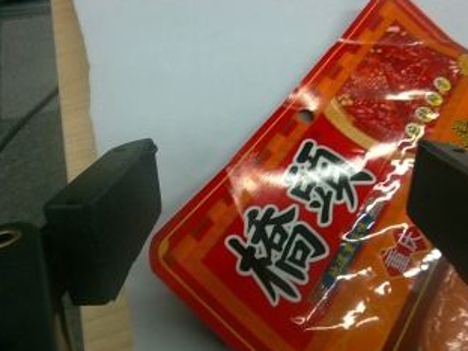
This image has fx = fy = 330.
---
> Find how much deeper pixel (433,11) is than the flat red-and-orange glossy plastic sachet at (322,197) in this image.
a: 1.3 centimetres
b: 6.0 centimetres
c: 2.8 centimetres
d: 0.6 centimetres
b
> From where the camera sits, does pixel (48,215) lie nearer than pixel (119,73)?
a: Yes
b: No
a
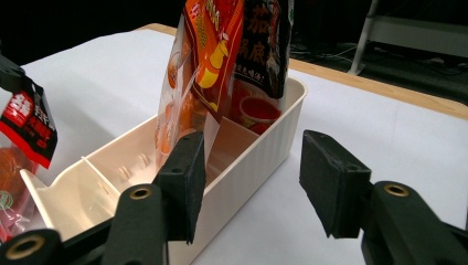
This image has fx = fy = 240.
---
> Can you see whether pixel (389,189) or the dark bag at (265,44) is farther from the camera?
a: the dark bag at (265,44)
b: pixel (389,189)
a
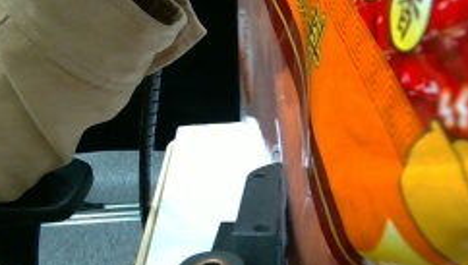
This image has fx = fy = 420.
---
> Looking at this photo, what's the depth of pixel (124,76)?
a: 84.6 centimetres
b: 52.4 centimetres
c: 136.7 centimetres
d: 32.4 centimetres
d
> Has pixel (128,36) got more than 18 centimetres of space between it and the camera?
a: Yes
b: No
a
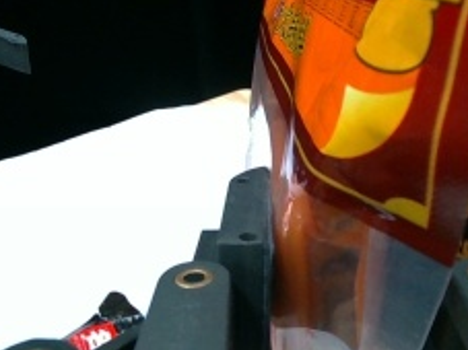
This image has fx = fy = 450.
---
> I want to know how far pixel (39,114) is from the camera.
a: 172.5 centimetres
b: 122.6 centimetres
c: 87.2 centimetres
b
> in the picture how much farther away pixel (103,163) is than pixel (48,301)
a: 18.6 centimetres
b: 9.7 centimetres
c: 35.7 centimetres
a
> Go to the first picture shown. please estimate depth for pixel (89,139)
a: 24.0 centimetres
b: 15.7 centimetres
b
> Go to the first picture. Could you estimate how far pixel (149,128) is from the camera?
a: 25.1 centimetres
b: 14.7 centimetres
b
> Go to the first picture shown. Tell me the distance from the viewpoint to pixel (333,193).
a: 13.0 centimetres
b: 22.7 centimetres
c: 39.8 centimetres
a
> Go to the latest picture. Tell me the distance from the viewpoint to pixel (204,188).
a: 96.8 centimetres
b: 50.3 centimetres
b
